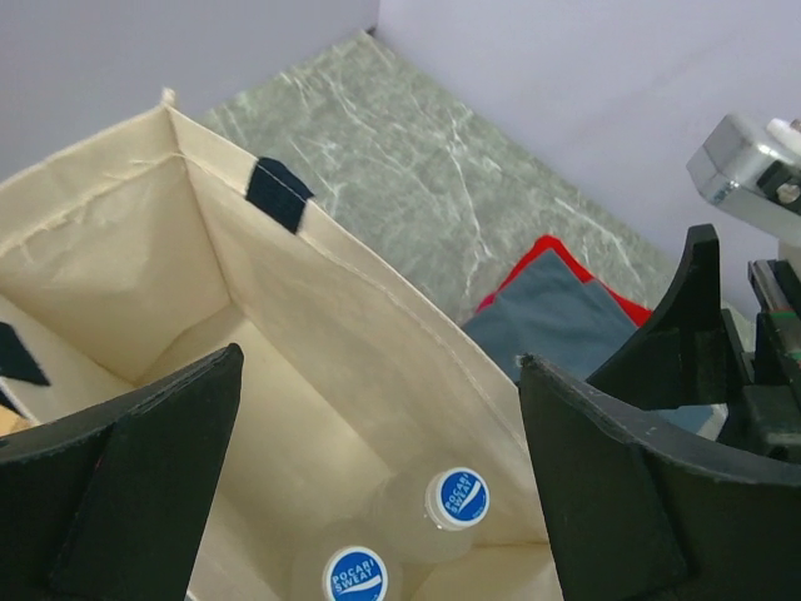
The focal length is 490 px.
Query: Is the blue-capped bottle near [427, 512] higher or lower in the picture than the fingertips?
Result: lower
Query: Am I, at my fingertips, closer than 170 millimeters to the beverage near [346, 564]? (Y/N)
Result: Y
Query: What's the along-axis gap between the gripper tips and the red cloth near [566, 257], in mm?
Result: about 305 millimeters
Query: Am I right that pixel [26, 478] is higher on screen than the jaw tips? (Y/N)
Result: N
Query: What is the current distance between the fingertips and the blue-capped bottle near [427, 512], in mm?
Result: about 150 millimeters
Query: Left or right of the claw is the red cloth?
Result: right
